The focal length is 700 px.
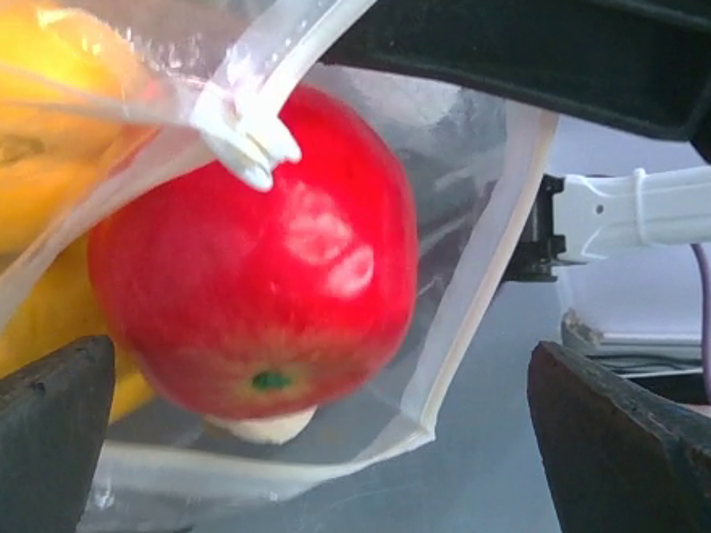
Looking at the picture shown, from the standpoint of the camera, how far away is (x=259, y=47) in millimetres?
112

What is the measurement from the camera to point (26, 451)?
10.4cm

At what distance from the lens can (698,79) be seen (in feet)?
0.455

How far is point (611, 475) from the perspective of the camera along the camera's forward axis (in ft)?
0.350

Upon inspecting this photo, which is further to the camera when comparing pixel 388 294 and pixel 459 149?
pixel 459 149

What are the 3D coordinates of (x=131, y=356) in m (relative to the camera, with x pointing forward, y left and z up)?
(0.150, 0.049, -0.020)

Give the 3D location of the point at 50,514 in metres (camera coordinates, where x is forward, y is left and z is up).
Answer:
(0.114, 0.051, -0.041)

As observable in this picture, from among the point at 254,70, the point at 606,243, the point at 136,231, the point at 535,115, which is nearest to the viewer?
the point at 254,70

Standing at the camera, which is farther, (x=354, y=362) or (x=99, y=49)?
(x=354, y=362)

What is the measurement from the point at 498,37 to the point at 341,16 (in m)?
0.040

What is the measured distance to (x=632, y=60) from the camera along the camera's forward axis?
14.5 centimetres

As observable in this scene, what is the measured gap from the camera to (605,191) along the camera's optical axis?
52.2cm

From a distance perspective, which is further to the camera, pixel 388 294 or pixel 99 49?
pixel 388 294

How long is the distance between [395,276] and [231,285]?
0.034 m

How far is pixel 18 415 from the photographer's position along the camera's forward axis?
0.332 ft

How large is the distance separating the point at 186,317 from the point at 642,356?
2.747 ft

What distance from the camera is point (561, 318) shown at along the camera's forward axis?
2.979ft

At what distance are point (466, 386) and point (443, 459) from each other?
0.079 metres

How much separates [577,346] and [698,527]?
87.1 cm

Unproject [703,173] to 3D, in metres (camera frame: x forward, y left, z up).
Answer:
(0.478, -0.235, 0.063)

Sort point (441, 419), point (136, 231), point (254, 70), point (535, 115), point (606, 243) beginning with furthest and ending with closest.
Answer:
point (441, 419)
point (606, 243)
point (535, 115)
point (136, 231)
point (254, 70)

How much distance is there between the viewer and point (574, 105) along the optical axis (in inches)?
5.70

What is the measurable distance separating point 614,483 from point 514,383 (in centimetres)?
71.2
